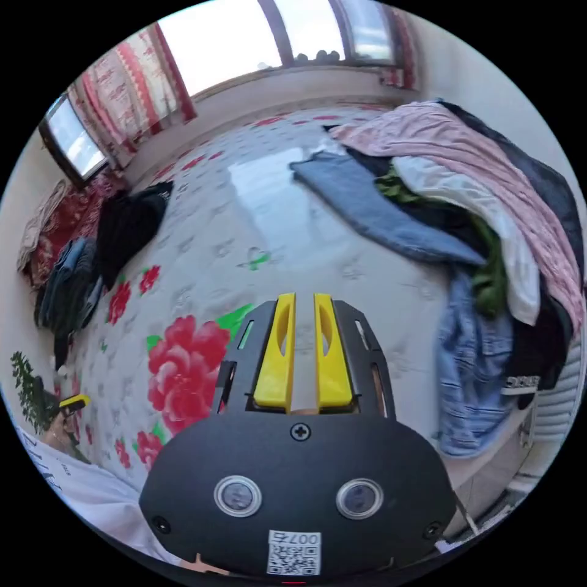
depth margin the spot at pixel (205, 181) over the bed at pixel (256, 201): 0.14 m
depth margin the spot at pixel (383, 175) over the spot at pixel (413, 199): 0.08 m
depth margin the spot at pixel (328, 254) over the spot at pixel (303, 396): 0.08 m
depth margin the spot at pixel (154, 328) over the spot at pixel (404, 288): 0.07 m
Euclidean the bed at pixel (256, 201)–the spot at pixel (328, 254): 0.25 m
